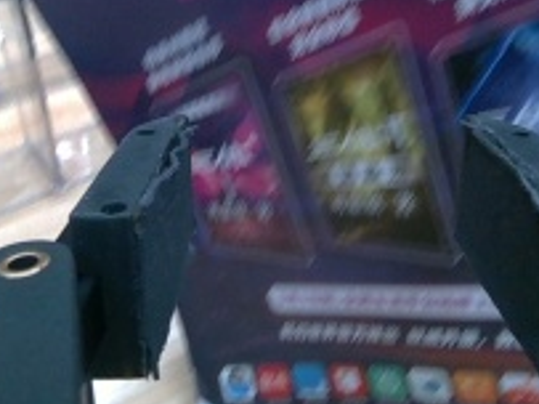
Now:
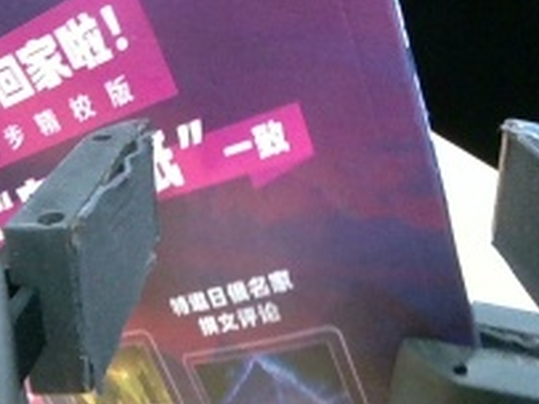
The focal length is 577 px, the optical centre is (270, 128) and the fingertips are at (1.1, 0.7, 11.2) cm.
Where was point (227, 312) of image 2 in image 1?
out of view
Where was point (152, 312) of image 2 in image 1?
[409, 3]
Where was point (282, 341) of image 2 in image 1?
out of view
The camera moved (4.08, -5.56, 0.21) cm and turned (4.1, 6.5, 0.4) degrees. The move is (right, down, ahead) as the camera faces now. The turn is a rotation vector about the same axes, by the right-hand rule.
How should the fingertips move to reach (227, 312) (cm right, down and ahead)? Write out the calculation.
In image 1: out of view, so can't triangulate
Estimated depth ≈ 12.1 cm
Right of the camera = (x − centre x) × depth / focal length = (227 − 270) × 12.1 / 577 = -0.9 cm
Down from the camera = (y − centre y) × depth / focal length = (312 − 128) × 12.1 / 577 = 3.9 cm
Offset = (right, down, depth) − fingertips = (-0.9, 3.9, 12.1) − (1.1, 0.7, 11.2) = (-2.0, 3.2, 0.9) cm
Between the fingers? no
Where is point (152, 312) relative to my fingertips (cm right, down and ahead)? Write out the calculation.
In image 1: (409, 3)
Lens distortion: small
With the camera's turn undone = (409, 3) rotated by (-4.1, -6.5, -0.4) degrees = (339, 47)
Parallax in y = 47 − 312 = -265 px
Pixels from centre = 47 − 128 = -81 px
Depth = (focal length × move down − pixels from centre × move ahead) / parallax = (577 × (-5.56) − (-81) × 0.21) / (-265) = (-3208.12 − (-17.01)) / (-265) = -3191.11 / (-265) = 12.0 cm
Right of the camera = (x − centre x) × depth / focal length = (152 − 270) × 12.0 / 577 = -2.5 cm
Down from the camera = (y − centre y) × depth / focal length = (312 − 128) × 12.0 / 577 = 3.8 cm
Offset = (right, down, depth) − fingertips = (-2.5, 3.8, 12.0) − (1.1, 0.7, 11.2) = (-3.6, 3.1, 0.8) cm
Between the fingers? no
